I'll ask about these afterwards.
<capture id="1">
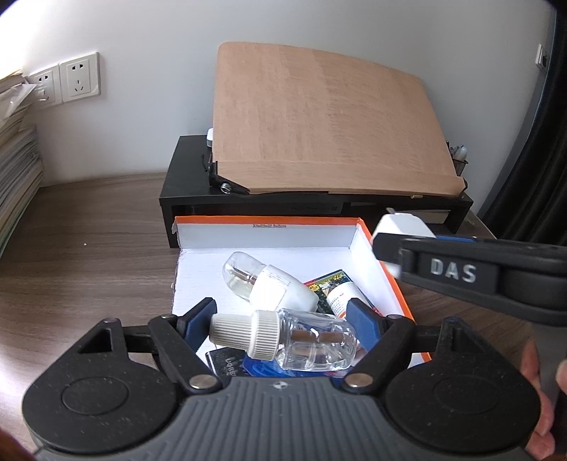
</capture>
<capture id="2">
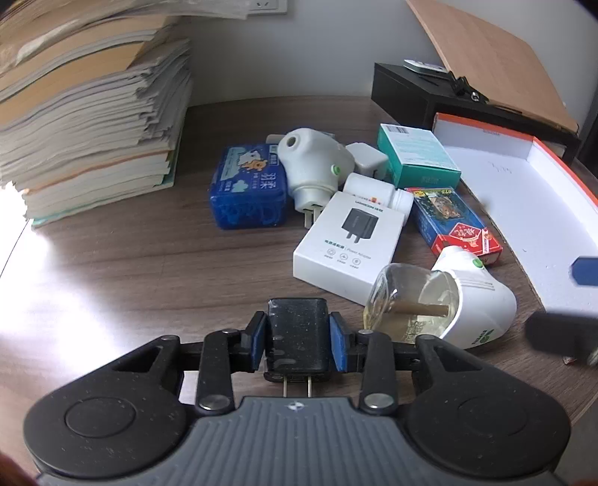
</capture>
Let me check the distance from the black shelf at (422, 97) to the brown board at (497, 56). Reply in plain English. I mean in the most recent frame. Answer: The brown board at (497, 56) lies at a distance from the black shelf at (422, 97) of about 261 mm.
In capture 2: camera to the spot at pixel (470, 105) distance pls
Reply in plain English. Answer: Along the camera's viewing axis, the spot at pixel (470, 105) is 292 mm out.
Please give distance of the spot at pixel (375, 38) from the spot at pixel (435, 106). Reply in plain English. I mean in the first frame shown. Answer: In the real scene, the spot at pixel (375, 38) and the spot at pixel (435, 106) are separated by 215 mm, point to point.
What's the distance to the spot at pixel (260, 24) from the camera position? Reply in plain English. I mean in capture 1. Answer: The distance from the camera to the spot at pixel (260, 24) is 315 mm.
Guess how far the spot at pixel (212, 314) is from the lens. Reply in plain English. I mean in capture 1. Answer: Seen from the camera, the spot at pixel (212, 314) lies at a depth of 128 mm.
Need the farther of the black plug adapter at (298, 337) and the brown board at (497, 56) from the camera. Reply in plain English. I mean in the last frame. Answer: Of the black plug adapter at (298, 337) and the brown board at (497, 56), the one farther from the camera is the brown board.
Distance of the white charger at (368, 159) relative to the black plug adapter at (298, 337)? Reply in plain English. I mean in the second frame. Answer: Taking depth into account, the black plug adapter at (298, 337) and the white charger at (368, 159) are 187 mm apart.
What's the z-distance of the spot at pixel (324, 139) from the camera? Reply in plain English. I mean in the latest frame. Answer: Judging by eye, the spot at pixel (324, 139) is 208 mm from the camera.
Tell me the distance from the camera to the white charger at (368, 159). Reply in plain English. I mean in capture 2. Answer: The white charger at (368, 159) is at a depth of 249 mm.
